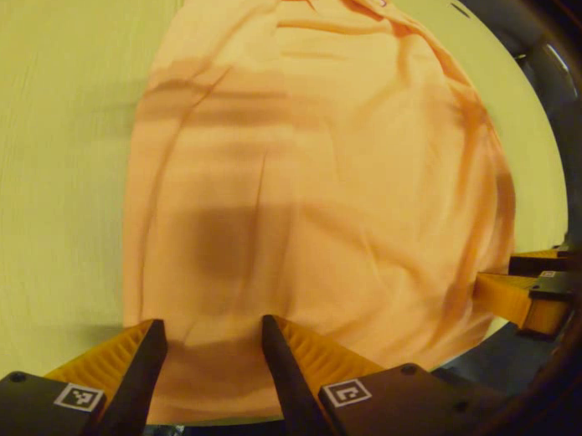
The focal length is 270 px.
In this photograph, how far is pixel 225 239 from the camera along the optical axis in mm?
134

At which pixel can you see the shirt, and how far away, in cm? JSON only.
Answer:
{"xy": [311, 168], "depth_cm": 15.1}

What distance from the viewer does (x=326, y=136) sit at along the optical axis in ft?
0.508

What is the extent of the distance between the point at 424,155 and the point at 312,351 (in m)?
0.159

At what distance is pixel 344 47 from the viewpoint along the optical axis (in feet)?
0.552

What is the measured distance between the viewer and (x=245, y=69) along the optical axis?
0.143 m

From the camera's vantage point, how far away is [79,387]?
0.050 m

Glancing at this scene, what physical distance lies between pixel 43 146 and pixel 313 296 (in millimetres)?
203

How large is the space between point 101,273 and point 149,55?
16.9 centimetres

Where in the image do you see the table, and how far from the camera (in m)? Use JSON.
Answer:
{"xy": [11, 176], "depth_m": 0.102}

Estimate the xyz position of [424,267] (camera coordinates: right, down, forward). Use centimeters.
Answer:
(9.4, 3.8, 16.6)

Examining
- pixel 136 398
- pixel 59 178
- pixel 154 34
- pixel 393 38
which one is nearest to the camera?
pixel 136 398

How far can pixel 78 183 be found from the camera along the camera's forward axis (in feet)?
0.383

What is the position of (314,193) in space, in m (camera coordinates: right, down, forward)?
(0.013, -0.015, 0.149)

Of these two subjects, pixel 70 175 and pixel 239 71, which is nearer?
pixel 70 175

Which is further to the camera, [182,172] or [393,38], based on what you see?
[393,38]

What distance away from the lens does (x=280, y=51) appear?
152 mm

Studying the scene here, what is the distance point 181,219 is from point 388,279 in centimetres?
13.3

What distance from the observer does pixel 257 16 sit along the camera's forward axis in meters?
0.150
